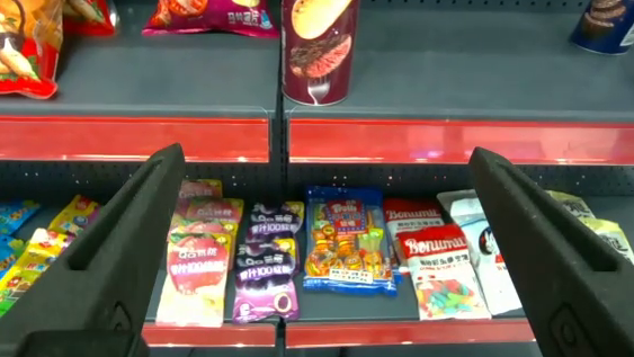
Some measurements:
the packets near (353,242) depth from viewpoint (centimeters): 68.4
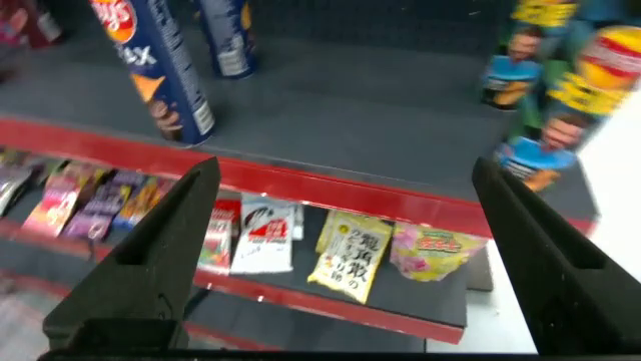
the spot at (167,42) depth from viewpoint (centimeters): 29.8
